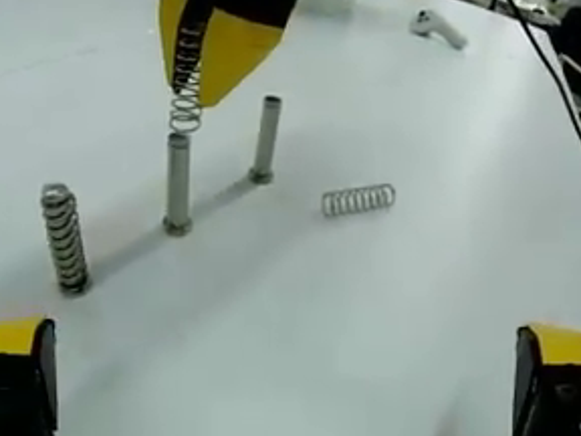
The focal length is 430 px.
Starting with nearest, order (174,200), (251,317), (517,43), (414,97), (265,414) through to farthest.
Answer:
(265,414)
(251,317)
(174,200)
(414,97)
(517,43)

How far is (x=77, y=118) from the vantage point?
312 millimetres

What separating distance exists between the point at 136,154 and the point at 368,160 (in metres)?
0.179

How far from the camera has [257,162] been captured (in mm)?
282

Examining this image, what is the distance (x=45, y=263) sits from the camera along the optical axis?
0.195m

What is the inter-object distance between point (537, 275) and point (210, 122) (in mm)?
278

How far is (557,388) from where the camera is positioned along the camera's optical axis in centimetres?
7.5

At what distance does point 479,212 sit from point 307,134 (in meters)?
0.156

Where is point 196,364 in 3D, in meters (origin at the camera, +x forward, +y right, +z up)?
(0.174, -0.040, -0.064)

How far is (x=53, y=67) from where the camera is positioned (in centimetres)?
38.2

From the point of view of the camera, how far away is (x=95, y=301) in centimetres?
18.6

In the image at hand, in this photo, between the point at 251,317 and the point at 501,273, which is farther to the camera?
the point at 501,273

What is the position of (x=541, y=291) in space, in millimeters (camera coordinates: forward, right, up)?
(237, 158, -54)

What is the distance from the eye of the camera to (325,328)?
0.201m

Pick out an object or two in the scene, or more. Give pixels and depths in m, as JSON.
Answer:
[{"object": "loose spring", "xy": [360, 202], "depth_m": 0.278}]

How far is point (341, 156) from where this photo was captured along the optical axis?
33.5 centimetres

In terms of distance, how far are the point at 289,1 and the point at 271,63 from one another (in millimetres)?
347

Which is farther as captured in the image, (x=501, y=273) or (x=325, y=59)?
(x=325, y=59)
